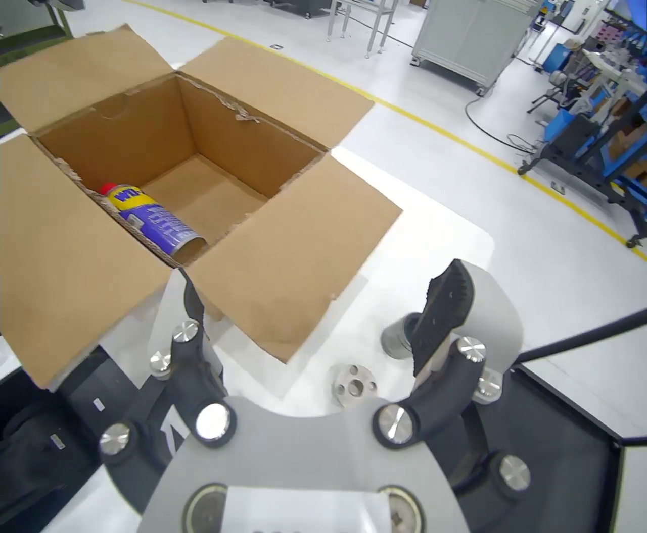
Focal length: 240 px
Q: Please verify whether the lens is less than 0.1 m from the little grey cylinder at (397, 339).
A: no
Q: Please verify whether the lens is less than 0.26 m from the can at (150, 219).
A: no
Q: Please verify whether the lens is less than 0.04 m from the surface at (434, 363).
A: no
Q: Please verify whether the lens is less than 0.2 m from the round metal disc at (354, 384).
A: no
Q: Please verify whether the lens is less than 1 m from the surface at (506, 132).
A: no
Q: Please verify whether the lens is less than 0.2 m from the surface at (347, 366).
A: no
